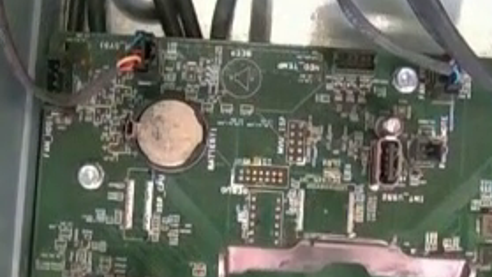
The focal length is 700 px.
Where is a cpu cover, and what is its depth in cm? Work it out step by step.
Pixel: (334, 265)
Edges: (226, 252), (464, 265)
Span in pixels = √((464 - 226)² + (265 - 252)²) = 238 px
True span ≈ 7.3 cm
Depth = focal length · true span / span in pixels = 700 · 7.3 / 238 = 21.5 cm
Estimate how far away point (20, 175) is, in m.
0.207
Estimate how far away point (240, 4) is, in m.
0.233
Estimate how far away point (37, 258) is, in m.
0.212
